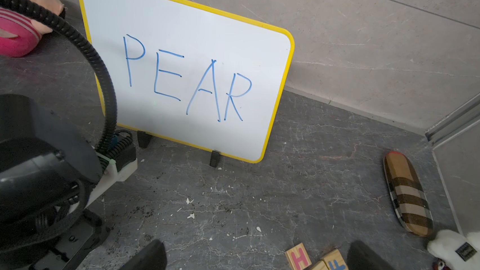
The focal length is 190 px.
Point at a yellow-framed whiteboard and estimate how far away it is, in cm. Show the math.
Location: (187, 73)
Edges: (147, 144), (189, 1)
Size in the image = sqrt((189 - 147)^2 + (144 - 1)^2) = 149 px
Physical size ≈ 24.4 cm
Distance = focal length * physical size / size in the image = 190 * 24.4 / 149 = 31.1 cm
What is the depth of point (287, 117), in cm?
45.9
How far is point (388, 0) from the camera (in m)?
0.359
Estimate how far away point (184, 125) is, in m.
0.334
